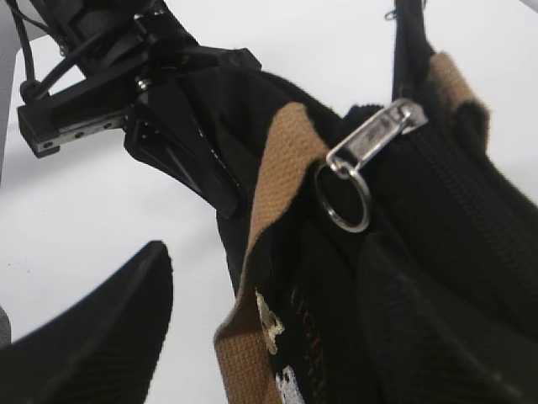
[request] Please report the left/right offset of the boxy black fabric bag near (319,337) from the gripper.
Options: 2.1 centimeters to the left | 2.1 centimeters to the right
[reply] 2.1 centimeters to the right
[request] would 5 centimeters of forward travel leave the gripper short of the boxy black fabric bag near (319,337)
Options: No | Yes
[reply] No
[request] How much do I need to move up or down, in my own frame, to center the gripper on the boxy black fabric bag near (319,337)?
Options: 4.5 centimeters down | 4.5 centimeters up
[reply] 4.5 centimeters down
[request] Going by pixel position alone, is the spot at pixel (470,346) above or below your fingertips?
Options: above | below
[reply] below
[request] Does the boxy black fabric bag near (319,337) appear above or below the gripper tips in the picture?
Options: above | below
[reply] below
